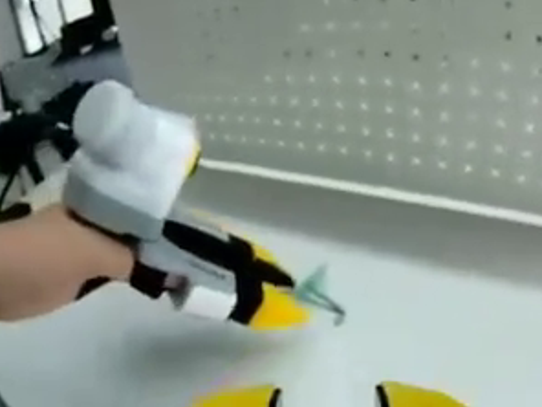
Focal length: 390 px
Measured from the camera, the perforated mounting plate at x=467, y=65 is 0.27 m away.
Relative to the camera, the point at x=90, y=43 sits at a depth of 2.59 m.
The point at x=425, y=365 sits 0.23 m from the camera.
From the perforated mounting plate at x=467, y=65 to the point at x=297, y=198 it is 0.23 m.
